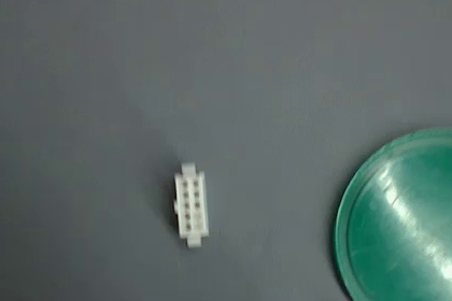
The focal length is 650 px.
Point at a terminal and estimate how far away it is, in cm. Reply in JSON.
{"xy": [193, 202], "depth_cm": 24.4}
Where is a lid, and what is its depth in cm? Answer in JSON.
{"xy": [440, 234], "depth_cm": 26.8}
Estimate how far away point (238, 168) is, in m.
0.265
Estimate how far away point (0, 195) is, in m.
0.261
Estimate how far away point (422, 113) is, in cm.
26.8
